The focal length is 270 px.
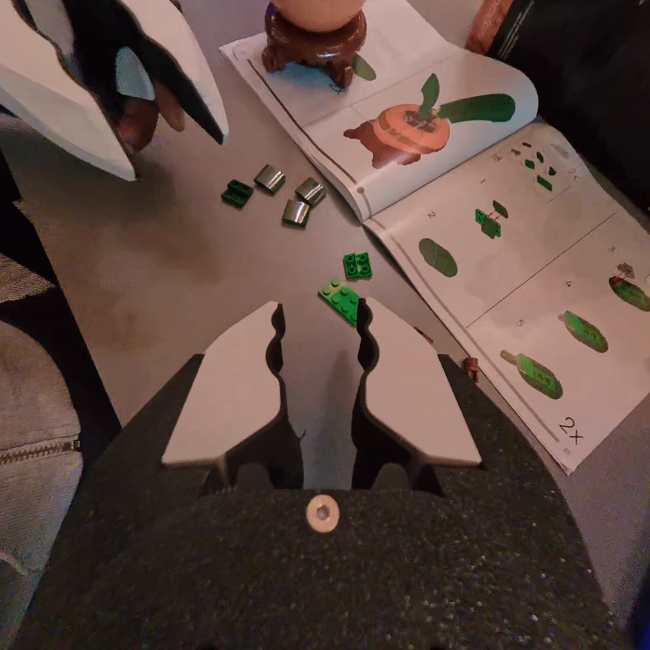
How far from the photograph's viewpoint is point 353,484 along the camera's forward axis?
14.8 centimetres

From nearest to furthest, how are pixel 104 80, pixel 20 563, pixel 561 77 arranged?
pixel 104 80 < pixel 20 563 < pixel 561 77

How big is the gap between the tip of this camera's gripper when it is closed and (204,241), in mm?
98

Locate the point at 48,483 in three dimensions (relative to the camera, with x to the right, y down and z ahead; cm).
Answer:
(-18.0, 10.3, 17.8)

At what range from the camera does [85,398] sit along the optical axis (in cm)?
22.1

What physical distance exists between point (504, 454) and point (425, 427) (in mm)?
18

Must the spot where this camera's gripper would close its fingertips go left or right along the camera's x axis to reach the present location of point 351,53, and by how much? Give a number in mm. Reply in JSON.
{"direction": "right", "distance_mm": 22}

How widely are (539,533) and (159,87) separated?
0.708 ft

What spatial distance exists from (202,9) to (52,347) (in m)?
0.322

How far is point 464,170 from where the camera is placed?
204 mm

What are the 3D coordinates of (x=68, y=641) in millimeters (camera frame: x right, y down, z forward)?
(-34, 42, 37)

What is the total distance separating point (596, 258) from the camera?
194 millimetres

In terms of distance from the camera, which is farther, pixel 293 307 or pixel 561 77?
pixel 561 77

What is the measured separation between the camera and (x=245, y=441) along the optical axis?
0.065 m

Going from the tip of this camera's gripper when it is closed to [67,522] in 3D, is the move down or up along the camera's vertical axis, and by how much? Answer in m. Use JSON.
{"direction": "down", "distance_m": 0.048}

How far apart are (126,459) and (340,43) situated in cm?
28.0

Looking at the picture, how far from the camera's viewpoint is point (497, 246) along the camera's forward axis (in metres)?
0.191

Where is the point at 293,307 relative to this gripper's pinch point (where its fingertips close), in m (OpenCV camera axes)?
(-0.018, -0.001, 0.029)

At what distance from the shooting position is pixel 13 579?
16.2cm

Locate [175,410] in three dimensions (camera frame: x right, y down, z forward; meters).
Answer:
(-0.040, 0.023, 0.073)

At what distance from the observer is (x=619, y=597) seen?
14.0 cm

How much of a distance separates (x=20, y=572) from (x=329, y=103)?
0.381 m

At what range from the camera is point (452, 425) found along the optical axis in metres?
0.069

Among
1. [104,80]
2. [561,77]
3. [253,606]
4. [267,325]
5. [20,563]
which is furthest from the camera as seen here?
[561,77]

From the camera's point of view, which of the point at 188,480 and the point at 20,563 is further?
the point at 20,563

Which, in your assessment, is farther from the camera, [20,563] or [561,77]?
[561,77]

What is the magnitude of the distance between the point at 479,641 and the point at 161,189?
0.803 ft
